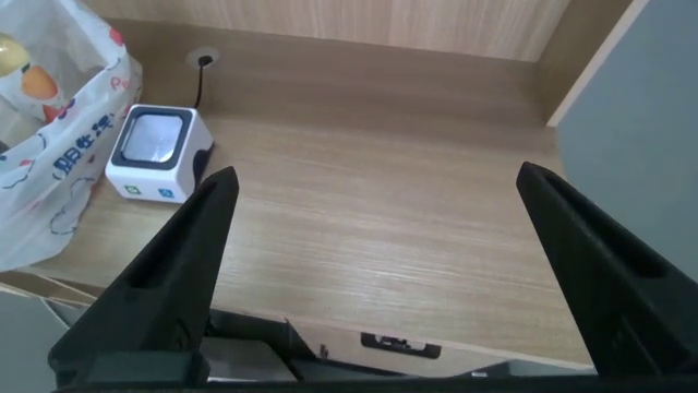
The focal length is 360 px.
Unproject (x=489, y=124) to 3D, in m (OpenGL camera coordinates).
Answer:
(0.210, 0.104, -0.534)

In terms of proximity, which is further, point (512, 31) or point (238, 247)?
point (512, 31)

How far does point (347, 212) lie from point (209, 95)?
29.8 cm

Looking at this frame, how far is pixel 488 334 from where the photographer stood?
393 millimetres

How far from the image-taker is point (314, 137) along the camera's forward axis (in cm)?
51.4

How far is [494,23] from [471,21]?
35 mm

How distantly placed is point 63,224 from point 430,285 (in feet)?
1.513

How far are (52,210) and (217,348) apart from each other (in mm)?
681

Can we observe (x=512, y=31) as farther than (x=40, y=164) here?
Yes

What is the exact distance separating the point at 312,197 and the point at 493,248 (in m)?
0.237

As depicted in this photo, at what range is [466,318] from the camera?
39.9 centimetres

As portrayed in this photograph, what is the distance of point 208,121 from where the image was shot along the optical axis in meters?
0.529

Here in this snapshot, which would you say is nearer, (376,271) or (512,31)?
(376,271)

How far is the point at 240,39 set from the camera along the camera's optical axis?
0.620 meters

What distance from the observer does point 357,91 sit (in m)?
0.563

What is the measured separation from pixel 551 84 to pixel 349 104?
1.015ft

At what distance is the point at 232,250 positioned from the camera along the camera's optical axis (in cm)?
42.9

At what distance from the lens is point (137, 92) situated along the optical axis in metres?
0.552

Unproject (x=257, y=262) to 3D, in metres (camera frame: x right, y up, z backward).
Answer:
(-0.109, -0.081, -0.422)

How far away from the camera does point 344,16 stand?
22.59 inches

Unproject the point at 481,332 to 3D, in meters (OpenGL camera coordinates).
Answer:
(0.147, -0.154, -0.394)
